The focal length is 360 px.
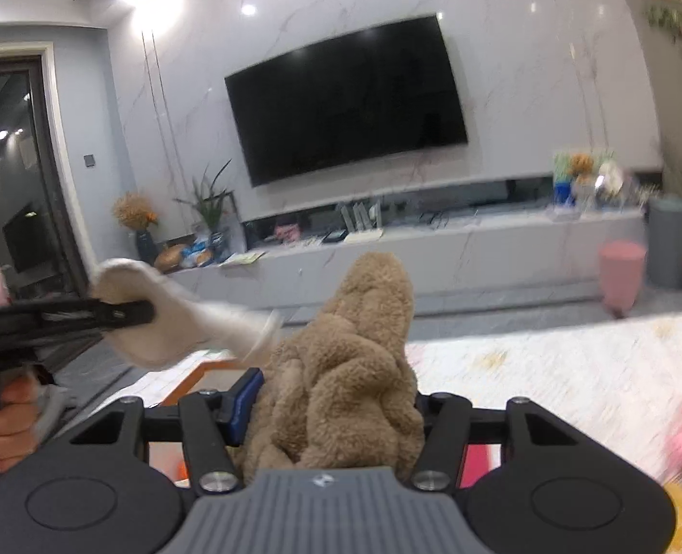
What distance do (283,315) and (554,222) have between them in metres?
1.415

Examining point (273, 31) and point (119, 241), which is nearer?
point (273, 31)

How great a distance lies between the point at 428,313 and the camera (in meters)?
1.534

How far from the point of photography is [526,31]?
4.306 feet

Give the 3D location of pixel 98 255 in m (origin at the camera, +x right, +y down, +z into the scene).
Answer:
(-1.658, -0.167, 2.087)

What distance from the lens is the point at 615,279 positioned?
111.0 centimetres

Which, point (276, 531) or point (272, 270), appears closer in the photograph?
point (276, 531)

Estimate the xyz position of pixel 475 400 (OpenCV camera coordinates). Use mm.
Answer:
(173, 155, 421)

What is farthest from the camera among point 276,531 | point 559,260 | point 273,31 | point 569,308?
point 273,31

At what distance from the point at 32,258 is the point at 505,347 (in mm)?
2573

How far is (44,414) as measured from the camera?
111.7cm

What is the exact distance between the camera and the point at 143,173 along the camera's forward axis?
220.8 centimetres

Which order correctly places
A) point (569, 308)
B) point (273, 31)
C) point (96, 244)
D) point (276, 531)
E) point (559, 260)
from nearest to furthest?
point (276, 531) < point (569, 308) < point (559, 260) < point (273, 31) < point (96, 244)

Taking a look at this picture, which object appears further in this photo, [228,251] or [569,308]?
[228,251]

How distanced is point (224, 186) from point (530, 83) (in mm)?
1807

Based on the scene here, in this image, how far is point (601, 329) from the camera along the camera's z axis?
462 millimetres

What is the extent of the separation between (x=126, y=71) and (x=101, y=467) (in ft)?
9.354

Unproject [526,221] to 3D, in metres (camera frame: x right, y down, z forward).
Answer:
(0.847, -0.257, 1.488)

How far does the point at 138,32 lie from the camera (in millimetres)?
1814

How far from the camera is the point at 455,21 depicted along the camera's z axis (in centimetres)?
140.1

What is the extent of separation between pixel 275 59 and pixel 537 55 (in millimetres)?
1338

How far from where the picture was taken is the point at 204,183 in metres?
2.106

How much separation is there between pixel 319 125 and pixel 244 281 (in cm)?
94.5
